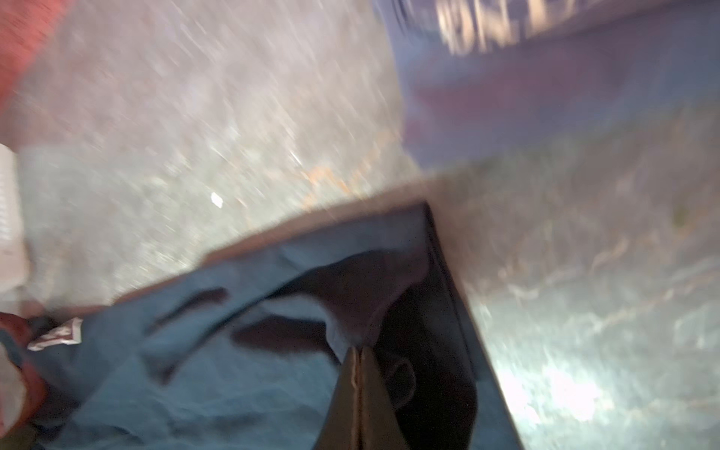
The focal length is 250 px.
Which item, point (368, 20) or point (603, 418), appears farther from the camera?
point (368, 20)

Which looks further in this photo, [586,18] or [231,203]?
[231,203]

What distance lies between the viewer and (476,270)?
4.94 inches

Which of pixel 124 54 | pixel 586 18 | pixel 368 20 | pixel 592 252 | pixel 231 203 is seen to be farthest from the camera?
pixel 124 54

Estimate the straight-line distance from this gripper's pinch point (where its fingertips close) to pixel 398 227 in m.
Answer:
0.069

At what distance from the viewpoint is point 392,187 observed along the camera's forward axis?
142mm

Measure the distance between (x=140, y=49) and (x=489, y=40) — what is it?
0.303 metres

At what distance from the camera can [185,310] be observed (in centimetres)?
21.1

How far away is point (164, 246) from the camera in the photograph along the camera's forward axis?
0.763 ft

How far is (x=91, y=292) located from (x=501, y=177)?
431 millimetres

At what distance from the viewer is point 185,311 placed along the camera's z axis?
0.210 m

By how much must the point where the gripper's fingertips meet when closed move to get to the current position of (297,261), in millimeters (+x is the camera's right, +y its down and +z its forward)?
(-37, -25, 72)

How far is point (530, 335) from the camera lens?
4.61 inches

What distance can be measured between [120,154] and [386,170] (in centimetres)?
28.6

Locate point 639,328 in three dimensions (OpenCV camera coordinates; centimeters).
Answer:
(11.5, 4.1, 10.2)

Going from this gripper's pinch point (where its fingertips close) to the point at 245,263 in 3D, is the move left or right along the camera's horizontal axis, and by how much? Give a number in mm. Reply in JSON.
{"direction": "left", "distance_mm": 79}

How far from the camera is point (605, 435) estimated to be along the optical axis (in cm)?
10.7

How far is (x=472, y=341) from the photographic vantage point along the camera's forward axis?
12.6cm

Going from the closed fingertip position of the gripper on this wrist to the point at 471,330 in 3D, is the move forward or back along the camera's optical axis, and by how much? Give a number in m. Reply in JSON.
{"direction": "forward", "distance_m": 0.032}

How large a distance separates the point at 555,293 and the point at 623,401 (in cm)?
4.6

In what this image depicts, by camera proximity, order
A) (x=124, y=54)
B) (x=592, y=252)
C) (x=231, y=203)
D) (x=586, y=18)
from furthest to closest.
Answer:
(x=124, y=54) → (x=231, y=203) → (x=592, y=252) → (x=586, y=18)

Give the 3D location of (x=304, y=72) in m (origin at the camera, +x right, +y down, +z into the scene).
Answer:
(-0.033, -0.089, 0.163)

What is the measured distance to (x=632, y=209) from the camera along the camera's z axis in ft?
0.331

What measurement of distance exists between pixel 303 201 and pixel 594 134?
0.149 metres

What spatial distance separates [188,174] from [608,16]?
0.261 meters

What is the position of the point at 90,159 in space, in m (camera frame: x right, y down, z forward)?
(-0.301, -0.064, 0.285)

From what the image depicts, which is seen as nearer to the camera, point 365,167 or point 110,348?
point 365,167
